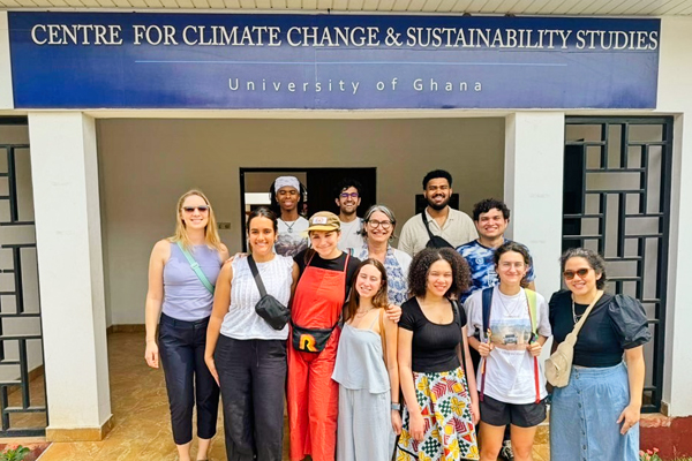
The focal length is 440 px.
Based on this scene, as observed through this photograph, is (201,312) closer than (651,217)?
Yes

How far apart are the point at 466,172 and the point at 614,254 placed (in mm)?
2269

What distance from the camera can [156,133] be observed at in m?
5.60

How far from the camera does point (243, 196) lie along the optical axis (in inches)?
228

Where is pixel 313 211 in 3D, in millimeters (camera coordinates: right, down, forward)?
(-453, -262, 6000)

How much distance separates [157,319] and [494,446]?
209cm

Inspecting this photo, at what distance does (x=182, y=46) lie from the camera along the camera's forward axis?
3002mm

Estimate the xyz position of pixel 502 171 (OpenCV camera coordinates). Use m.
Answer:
(2.14, -0.81, 5.96)

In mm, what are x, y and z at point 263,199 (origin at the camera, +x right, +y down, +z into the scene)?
(-1170, -434, 6176)

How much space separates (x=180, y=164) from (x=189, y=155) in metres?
0.17

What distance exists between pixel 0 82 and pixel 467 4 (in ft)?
10.6

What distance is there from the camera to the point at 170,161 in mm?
5660

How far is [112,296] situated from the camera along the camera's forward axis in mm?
5770

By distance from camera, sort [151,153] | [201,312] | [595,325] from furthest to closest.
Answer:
[151,153] > [201,312] > [595,325]

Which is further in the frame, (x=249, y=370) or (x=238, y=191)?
(x=238, y=191)

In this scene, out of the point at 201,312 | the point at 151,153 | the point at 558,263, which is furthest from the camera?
the point at 151,153

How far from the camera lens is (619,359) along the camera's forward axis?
227cm

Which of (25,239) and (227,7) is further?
(25,239)

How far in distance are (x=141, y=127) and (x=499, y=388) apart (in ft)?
17.1

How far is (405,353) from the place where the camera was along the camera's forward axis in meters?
2.32

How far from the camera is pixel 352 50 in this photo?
10.1 ft

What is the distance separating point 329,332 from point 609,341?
4.78 feet

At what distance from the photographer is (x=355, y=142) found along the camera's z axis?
577 cm
